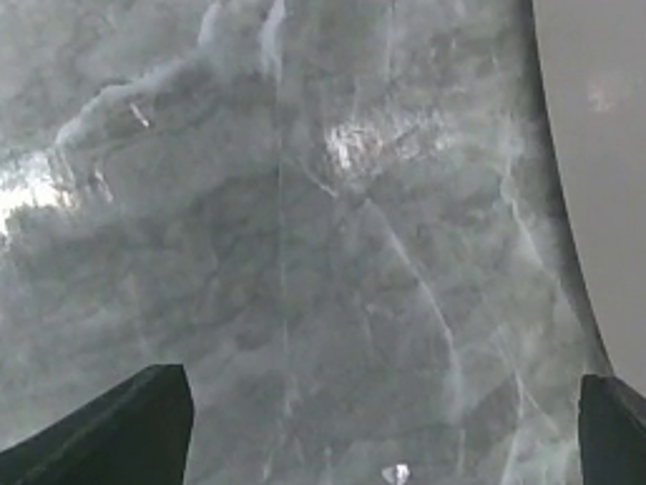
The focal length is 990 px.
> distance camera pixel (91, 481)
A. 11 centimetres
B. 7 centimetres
A
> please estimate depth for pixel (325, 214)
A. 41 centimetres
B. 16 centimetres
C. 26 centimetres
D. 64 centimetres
C
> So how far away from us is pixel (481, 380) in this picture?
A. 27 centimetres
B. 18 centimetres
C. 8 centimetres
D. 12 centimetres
A
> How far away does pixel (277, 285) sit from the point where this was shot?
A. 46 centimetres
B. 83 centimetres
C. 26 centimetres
C
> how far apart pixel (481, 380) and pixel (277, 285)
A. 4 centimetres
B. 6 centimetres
B
